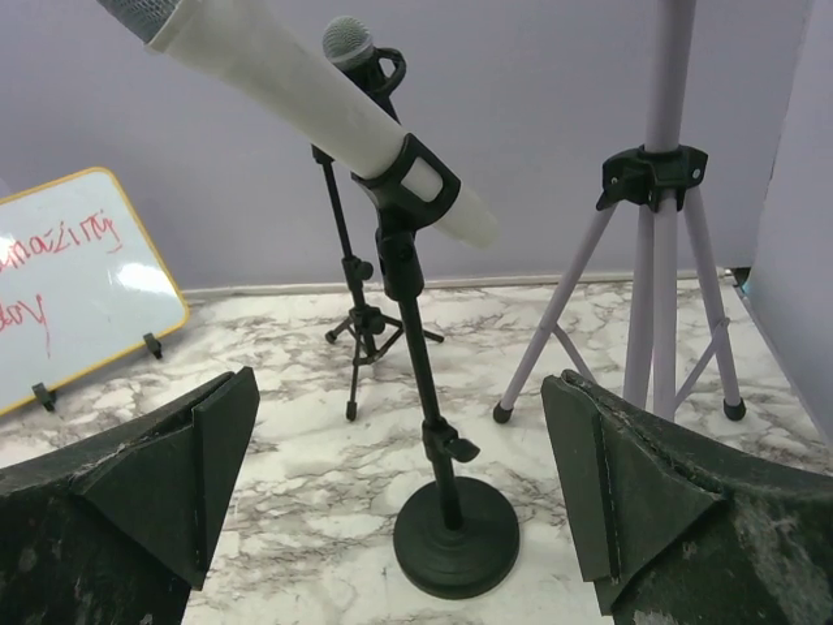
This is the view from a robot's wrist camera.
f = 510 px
The camera is separated from the round-base mic holder near 461,563 by 42 cm.
Relative to the gripper, the round-base mic holder near 461,563 is on the right.
